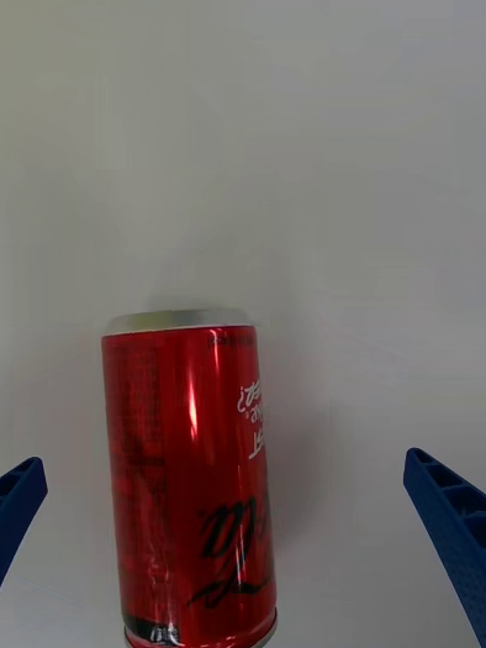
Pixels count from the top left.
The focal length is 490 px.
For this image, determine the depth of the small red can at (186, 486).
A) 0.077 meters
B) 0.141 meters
B
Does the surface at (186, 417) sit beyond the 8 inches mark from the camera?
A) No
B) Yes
A
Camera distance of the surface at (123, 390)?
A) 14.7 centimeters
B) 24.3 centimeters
A
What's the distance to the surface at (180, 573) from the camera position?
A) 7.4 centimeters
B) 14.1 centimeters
B
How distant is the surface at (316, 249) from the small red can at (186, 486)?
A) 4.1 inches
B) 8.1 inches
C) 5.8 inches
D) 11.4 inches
A
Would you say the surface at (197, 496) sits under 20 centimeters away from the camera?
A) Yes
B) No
A
